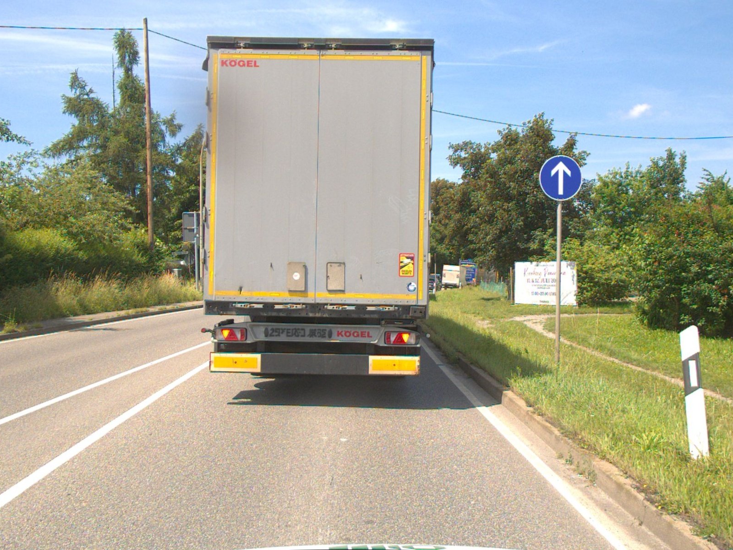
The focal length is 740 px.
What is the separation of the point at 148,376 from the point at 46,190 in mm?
18683

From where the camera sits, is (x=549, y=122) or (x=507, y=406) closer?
(x=507, y=406)

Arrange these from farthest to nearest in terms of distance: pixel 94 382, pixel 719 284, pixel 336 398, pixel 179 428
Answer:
1. pixel 719 284
2. pixel 94 382
3. pixel 336 398
4. pixel 179 428

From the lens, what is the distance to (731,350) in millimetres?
15960

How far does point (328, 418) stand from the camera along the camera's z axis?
775 cm

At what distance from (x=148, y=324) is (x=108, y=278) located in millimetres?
8544

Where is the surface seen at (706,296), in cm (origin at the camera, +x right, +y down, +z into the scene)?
(851, 50, 1876)

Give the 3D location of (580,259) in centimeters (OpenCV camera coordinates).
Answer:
(876, -61, 3058)

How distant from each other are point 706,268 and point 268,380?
12.8 m

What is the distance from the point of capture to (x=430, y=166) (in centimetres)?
822

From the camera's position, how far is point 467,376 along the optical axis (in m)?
11.3

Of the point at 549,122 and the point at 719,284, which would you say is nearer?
the point at 719,284

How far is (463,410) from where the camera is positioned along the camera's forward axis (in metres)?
8.40

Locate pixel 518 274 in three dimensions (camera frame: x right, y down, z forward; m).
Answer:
(6.73, -0.02, 32.93)

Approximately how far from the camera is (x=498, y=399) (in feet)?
30.3

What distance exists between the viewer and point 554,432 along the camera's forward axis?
22.4 feet

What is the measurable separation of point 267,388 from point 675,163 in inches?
1646

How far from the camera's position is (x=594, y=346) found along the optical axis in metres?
17.8

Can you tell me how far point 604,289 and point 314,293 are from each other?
23.9 m

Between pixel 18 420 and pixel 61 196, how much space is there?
19.4 m

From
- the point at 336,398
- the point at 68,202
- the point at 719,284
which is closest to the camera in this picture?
the point at 336,398

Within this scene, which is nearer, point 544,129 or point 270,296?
point 270,296

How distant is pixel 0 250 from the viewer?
61.8 ft
